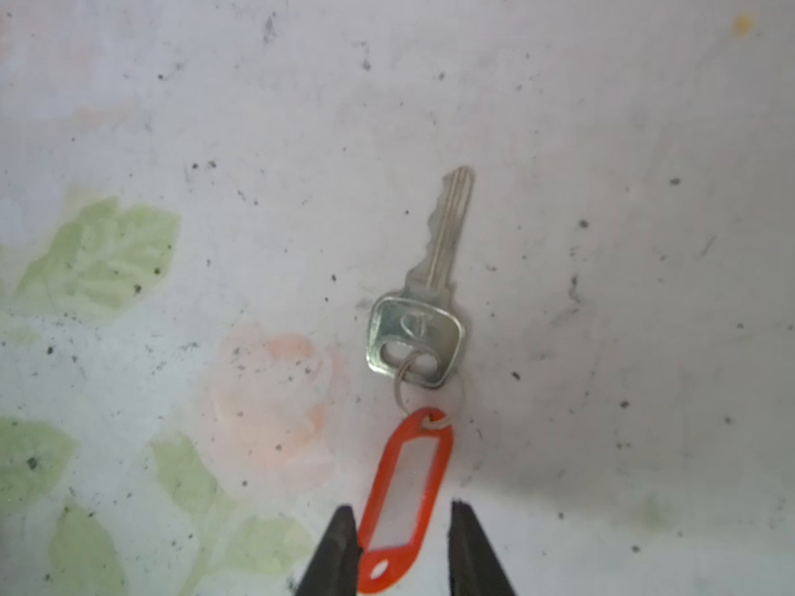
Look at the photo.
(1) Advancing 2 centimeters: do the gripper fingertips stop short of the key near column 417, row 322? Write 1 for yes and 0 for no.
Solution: 1
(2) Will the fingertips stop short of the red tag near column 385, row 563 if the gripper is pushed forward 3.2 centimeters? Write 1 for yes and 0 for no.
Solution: 0
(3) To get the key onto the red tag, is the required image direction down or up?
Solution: down
